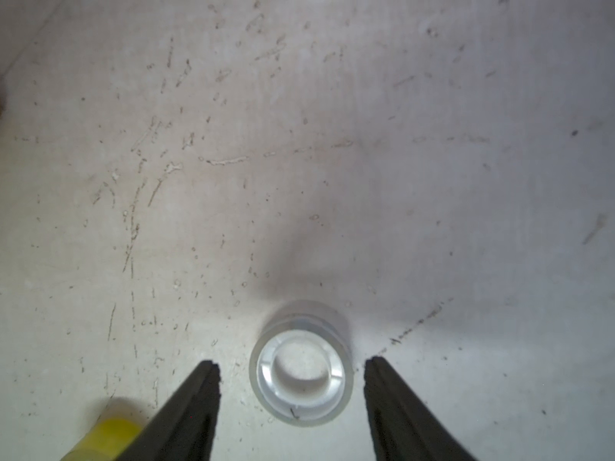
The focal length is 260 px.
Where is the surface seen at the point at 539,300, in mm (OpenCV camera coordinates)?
(93, 26, 112)

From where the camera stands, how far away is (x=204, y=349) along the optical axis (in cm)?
12.8

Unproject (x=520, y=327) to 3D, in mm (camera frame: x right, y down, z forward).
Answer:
(87, 37, 114)

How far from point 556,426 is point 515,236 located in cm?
7.8

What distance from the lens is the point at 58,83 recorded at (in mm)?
117

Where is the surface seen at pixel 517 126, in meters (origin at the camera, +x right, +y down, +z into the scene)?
(0.080, -0.037, 0.104)

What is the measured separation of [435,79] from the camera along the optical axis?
0.342ft

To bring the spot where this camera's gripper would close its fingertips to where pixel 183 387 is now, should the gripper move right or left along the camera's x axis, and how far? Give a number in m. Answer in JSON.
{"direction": "left", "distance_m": 0.031}

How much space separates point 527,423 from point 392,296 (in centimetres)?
7.5

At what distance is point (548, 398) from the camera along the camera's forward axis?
0.12 meters

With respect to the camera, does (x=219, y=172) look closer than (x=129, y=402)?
Yes

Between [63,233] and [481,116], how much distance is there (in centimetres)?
20.2

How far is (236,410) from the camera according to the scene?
13.1cm

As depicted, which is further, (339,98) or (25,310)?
(25,310)

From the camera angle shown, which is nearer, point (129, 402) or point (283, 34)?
point (283, 34)

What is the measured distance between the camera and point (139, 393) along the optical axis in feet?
0.44

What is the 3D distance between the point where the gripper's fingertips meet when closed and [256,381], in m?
0.04

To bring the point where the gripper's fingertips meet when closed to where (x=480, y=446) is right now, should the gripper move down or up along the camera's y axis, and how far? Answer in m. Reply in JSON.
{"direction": "down", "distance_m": 0.040}

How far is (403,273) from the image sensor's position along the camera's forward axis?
115mm

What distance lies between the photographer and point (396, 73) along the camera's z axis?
10.5cm

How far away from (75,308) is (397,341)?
16.6 cm

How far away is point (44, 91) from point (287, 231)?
0.453 ft

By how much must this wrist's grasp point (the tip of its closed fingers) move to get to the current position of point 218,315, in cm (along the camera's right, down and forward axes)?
(-3.8, -1.0, 2.9)

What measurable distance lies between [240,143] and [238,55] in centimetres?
3.5

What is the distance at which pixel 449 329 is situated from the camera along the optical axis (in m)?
0.12
